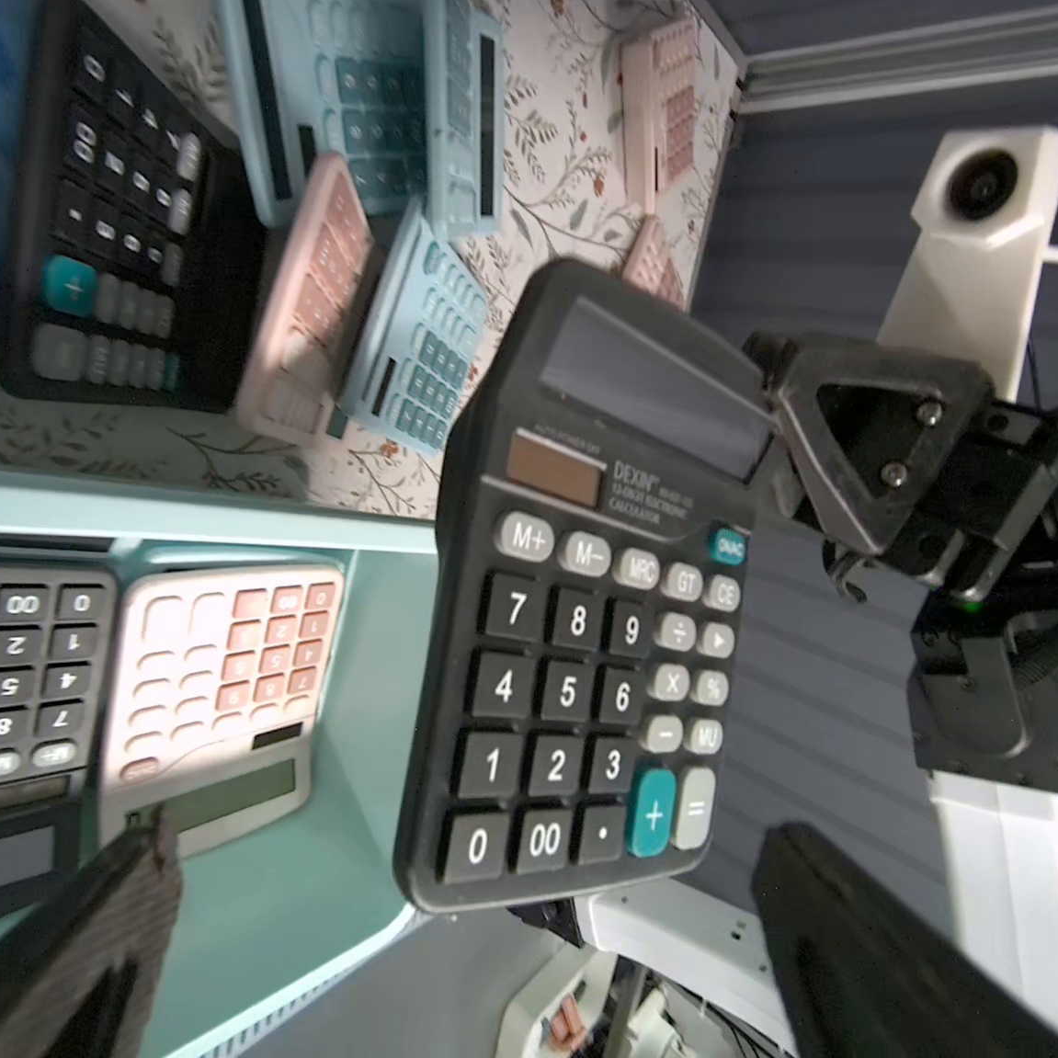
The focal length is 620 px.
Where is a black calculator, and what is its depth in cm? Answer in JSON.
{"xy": [609, 439], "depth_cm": 15.8}
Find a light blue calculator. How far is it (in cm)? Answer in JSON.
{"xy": [426, 316], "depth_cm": 38.2}
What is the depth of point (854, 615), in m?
0.671
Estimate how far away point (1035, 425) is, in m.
0.202
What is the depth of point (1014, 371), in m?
0.209
